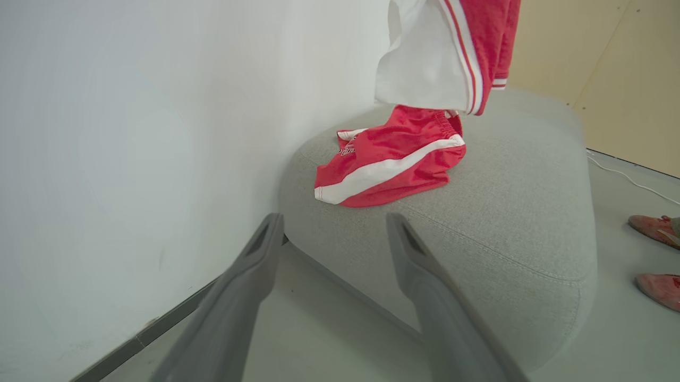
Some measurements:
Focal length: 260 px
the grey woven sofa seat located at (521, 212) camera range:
383 millimetres
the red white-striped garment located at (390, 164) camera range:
400 millimetres
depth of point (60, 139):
280 millimetres
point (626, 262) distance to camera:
896 millimetres
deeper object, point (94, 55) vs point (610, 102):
point (610, 102)
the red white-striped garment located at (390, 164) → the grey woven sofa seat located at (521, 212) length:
209 millimetres
